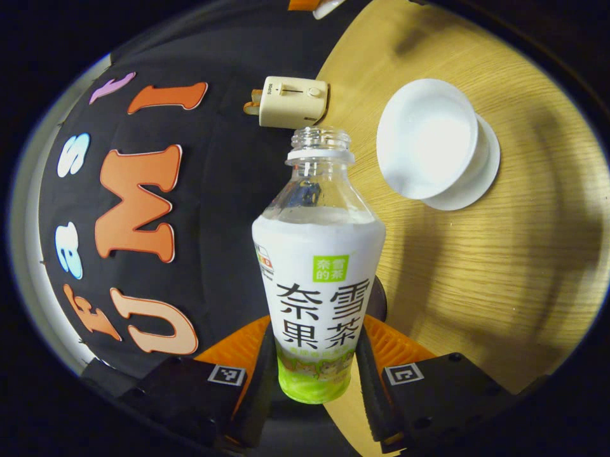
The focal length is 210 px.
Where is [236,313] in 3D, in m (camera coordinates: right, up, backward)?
(-0.194, -0.269, -0.504)

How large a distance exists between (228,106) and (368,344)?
644 millimetres

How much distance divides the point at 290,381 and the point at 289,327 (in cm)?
6.9

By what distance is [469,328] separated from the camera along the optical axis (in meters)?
0.093

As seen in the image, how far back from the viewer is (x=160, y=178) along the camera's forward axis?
16.77 inches

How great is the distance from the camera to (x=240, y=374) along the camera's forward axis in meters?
0.064

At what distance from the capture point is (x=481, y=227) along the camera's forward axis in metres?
0.099

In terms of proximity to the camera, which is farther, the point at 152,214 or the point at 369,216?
the point at 152,214

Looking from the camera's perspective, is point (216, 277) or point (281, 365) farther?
point (216, 277)

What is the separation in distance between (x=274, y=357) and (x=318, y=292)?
0.209 feet

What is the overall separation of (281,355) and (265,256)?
3.08 inches

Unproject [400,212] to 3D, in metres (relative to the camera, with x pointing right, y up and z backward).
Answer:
(0.097, 0.019, -0.191)

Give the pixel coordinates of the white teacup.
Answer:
(427, 146)

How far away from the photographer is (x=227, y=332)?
0.488 m

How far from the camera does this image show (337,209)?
7.9cm

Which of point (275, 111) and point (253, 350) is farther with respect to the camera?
point (275, 111)

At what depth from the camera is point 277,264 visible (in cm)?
8.0

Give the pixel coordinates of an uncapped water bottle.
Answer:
[319,266]

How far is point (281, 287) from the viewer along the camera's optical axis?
0.274 feet
